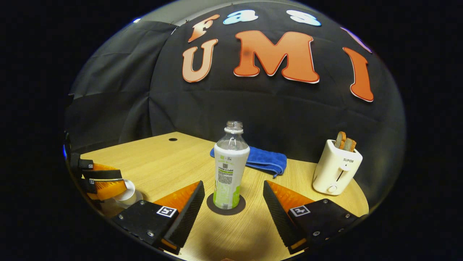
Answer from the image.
Does the bottle at pixel (232, 149) measure less than 5.8 centimetres from side to side? Yep
dist the bottle at pixel (232, 149) to the blue towel at pixel (266, 160)? Answer in centimetres. Approximately 25.6 centimetres
i need the depth for the blue towel at pixel (266, 160)
Answer in centimetres. Approximately 37.0 centimetres
What distance separates the bottle at pixel (232, 149) from the camera? Answer in centimetres. Approximately 15.5 centimetres
